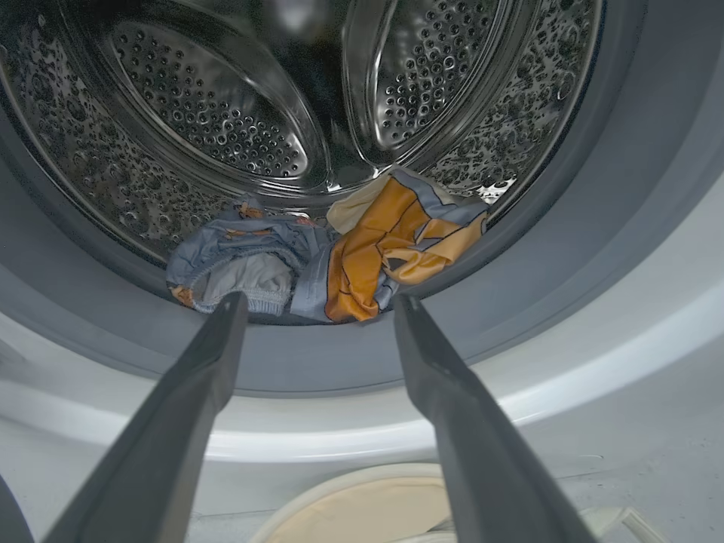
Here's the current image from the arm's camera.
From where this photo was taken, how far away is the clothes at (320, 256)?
About 28.8 cm.
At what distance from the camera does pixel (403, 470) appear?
About 31.4 cm.
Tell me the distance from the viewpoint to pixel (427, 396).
About 8.4 cm.
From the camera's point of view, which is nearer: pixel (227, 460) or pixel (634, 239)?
Pixel (634, 239).
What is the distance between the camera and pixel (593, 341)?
About 22.1 cm.
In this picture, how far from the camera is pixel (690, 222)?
About 15.4 cm.
